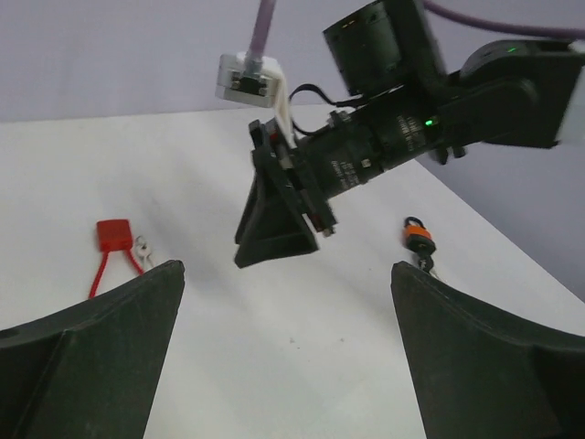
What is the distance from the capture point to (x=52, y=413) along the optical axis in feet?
0.224

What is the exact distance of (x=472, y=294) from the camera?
1.776ft

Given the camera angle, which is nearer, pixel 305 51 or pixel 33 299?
pixel 33 299

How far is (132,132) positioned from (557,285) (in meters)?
0.777

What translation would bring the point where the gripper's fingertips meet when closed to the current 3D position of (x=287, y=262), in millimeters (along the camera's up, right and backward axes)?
(-31, -5, -309)

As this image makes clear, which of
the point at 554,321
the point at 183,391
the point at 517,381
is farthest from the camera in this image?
the point at 554,321

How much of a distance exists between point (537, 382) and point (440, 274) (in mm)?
524

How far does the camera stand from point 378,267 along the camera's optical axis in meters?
0.512

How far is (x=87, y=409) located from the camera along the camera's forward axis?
79mm

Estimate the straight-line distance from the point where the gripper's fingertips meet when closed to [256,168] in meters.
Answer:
0.129

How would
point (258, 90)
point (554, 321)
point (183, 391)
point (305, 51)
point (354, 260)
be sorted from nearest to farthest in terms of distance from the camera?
point (258, 90) → point (183, 391) → point (354, 260) → point (554, 321) → point (305, 51)

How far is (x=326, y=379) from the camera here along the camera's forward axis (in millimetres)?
366

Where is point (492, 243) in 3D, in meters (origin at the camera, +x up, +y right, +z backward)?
(-0.037, 0.374, -0.667)

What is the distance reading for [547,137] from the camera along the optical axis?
9.08 inches

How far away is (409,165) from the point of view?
77.9 centimetres

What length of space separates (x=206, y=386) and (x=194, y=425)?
0.034 meters

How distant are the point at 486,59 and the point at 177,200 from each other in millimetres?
375

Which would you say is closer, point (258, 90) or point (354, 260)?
point (258, 90)

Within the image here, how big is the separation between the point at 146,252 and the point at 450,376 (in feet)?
1.203

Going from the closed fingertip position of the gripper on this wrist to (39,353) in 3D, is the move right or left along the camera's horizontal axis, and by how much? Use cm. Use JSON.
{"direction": "left", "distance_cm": 4.3}

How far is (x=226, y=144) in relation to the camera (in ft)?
1.956

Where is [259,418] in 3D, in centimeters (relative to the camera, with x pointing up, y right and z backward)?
(-17.5, -3.2, -31.7)

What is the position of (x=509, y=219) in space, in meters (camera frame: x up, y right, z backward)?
(0.009, 0.454, -0.742)

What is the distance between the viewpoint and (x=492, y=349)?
73 mm

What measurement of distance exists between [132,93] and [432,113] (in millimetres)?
463

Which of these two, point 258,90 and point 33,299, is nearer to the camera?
point 258,90

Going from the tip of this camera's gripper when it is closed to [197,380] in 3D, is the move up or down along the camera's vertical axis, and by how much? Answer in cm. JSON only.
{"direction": "down", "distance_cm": 12.4}
